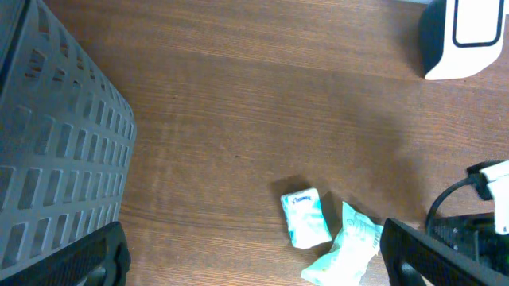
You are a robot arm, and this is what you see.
What is the separation between the fingertips and the grey perforated plastic bin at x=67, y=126, in m?
Answer: The fingertips are 0.202 metres from the grey perforated plastic bin.
How much approach distance remains between the fingertips and the soft teal-and-white tissue pack at x=308, y=229, in m?
Answer: About 0.194 metres.
To center the gripper on the soft teal-and-white tissue pack at x=308, y=229, go left or right?
Answer: Right, as far as I can tell.
